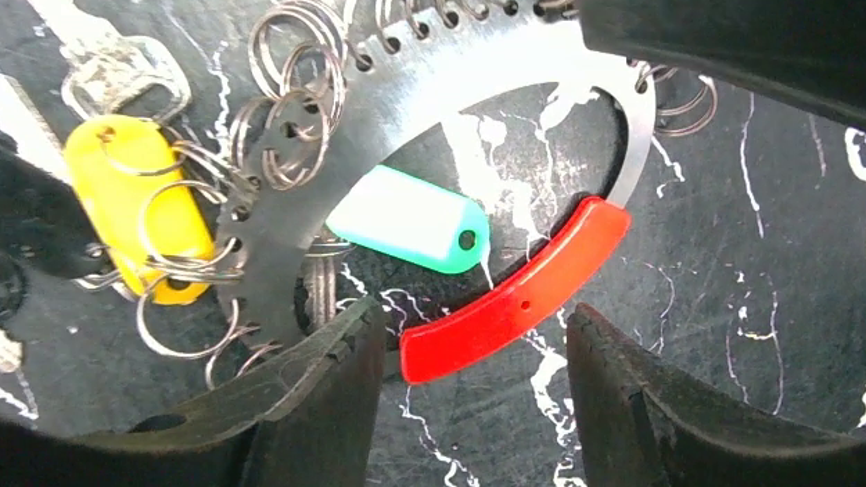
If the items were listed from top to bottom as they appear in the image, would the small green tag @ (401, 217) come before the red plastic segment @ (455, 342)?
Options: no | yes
yes
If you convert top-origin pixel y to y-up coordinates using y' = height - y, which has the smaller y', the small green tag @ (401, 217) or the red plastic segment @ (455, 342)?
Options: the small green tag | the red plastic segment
the red plastic segment
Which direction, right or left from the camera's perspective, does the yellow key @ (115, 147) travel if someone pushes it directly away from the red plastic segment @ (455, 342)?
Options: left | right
left
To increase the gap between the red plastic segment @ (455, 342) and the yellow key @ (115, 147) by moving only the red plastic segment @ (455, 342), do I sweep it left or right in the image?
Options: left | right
right
